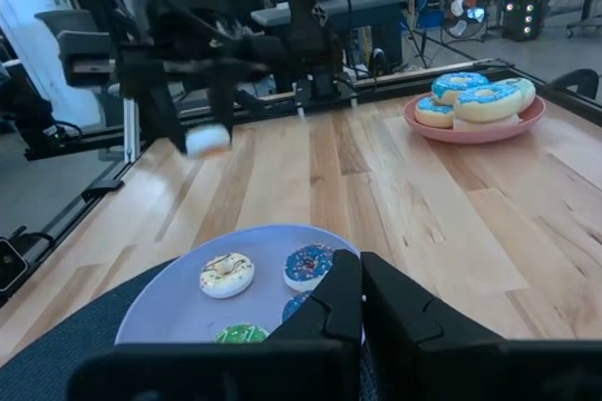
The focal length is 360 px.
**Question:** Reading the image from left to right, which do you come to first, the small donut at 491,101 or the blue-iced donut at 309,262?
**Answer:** the blue-iced donut

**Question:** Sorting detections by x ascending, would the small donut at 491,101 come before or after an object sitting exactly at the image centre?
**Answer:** after

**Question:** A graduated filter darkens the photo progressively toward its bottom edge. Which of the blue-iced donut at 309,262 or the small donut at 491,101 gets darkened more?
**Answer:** the blue-iced donut

